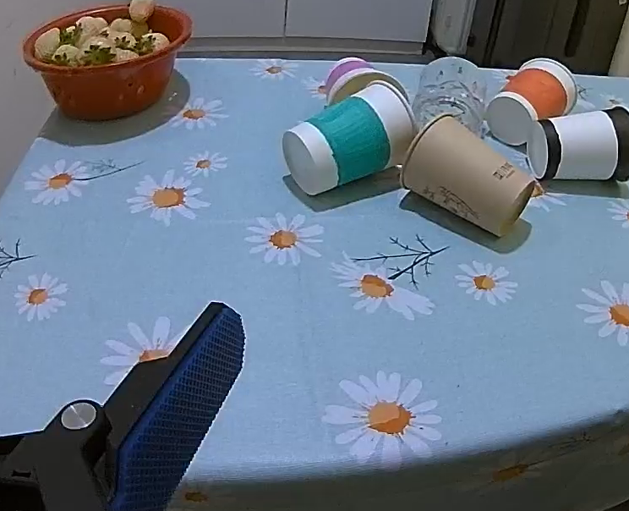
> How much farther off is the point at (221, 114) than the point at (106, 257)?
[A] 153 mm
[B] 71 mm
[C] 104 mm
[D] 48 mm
[A]
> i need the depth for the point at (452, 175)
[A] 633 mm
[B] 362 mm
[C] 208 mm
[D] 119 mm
[B]
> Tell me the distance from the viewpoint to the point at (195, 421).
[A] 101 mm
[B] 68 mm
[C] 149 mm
[A]
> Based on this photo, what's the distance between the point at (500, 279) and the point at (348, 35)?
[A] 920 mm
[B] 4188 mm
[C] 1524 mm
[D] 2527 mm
[C]
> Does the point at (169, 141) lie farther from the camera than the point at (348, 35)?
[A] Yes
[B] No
[B]
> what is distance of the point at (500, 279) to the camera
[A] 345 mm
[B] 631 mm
[A]
